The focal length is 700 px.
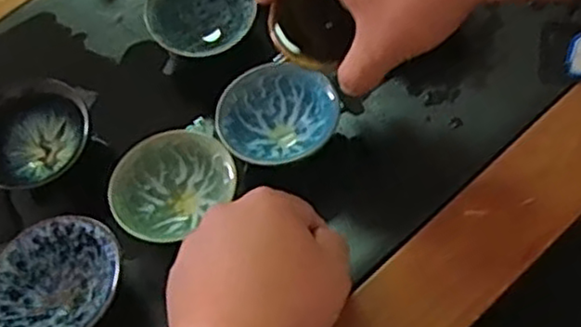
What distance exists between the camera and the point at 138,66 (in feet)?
1.856

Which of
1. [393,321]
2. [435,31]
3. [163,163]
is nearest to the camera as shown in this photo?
[435,31]

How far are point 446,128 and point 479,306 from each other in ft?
0.431

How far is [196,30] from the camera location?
558 millimetres

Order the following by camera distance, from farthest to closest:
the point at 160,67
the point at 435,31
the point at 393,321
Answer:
the point at 160,67
the point at 393,321
the point at 435,31

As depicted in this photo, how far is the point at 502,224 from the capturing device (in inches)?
17.97

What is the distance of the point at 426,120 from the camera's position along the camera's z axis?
504 mm

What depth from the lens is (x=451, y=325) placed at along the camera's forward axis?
0.433 m

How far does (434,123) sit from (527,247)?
0.112 m

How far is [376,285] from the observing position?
45.0cm

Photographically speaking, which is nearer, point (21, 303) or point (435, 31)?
point (435, 31)

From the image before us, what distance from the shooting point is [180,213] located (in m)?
0.490

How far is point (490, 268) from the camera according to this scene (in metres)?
0.444

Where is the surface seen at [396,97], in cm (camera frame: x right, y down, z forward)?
(8.0, -5.0, 52.3)

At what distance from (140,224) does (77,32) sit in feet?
0.633

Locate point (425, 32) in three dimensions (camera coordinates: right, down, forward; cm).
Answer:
(7.0, -6.7, 35.8)

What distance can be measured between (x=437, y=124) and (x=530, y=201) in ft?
0.282

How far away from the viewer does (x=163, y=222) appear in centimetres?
48.0

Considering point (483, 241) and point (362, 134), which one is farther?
point (362, 134)

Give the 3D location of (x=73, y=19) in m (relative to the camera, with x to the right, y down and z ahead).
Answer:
(-0.176, -0.117, 0.573)

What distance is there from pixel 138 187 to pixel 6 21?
0.204 meters

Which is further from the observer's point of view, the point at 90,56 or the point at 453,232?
the point at 90,56

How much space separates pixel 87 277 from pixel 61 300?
0.86 inches
